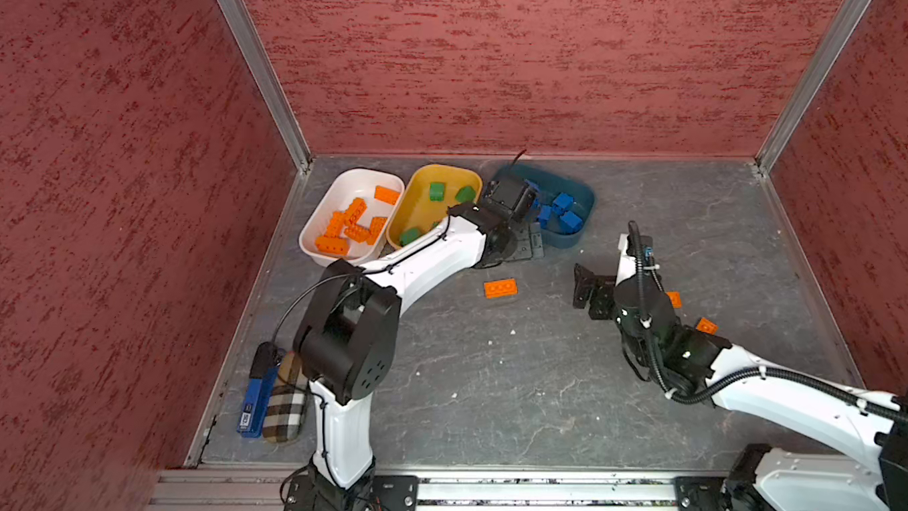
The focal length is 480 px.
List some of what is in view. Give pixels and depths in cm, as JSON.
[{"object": "blue stapler", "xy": [257, 394], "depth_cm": 82.7}, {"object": "plaid pouch", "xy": [286, 416], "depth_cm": 80.3}, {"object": "yellow plastic bin", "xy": [426, 193], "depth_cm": 116.2}]
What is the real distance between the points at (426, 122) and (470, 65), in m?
0.20
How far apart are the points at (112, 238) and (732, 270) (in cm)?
109.6
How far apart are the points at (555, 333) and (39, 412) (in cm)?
74.4
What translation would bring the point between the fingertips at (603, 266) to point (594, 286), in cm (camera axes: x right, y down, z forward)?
-3.0, 1.9, -8.7
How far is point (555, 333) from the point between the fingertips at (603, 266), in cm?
19.2
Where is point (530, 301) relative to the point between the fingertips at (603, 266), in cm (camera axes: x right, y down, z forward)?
-12.1, 9.0, 15.0
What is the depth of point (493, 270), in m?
1.03
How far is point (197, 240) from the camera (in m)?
0.87
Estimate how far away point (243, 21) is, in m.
0.96
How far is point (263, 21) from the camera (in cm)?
98.9
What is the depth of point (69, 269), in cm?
61.6
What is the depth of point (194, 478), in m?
0.80
